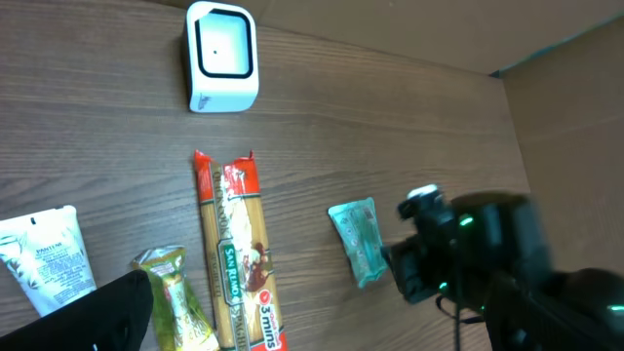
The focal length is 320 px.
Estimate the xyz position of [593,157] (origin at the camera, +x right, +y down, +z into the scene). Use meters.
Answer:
(0.655, -0.044, 0.732)

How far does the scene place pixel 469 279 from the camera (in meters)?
0.314

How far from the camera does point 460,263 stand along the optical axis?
320 mm

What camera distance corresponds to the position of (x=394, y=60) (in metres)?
0.687

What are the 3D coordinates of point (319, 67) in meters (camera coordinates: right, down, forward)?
(0.011, -0.198, 0.578)

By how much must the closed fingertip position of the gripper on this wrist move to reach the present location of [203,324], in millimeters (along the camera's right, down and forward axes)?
(-124, 135, 263)

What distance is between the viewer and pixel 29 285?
11.60 inches

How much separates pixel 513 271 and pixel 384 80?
1.549ft

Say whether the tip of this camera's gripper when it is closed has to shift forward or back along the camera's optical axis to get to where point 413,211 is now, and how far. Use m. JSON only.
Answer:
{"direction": "forward", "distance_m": 0.283}

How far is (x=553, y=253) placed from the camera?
2.650 feet

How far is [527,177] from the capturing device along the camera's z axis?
2.794 feet

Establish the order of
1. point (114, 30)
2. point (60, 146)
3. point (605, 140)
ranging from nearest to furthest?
point (60, 146)
point (114, 30)
point (605, 140)

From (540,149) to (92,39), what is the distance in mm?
982

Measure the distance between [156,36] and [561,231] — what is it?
0.977 m

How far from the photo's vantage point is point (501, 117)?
85.4 centimetres

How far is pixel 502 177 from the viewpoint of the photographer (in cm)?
79.2

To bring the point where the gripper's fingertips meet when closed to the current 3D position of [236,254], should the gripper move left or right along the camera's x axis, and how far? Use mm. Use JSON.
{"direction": "left", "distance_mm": 95}

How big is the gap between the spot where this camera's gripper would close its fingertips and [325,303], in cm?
41.8

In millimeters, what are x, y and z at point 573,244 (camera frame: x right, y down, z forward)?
(641, 167, 770)

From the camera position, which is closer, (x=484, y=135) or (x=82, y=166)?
(x=82, y=166)

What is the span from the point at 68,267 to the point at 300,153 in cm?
33.0

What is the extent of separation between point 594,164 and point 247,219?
812mm

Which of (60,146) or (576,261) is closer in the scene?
(60,146)

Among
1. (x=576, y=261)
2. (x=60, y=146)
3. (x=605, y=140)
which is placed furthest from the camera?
(x=576, y=261)

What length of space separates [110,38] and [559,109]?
3.138ft

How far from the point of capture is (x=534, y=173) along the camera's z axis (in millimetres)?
839

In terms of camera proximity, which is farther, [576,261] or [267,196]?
[576,261]
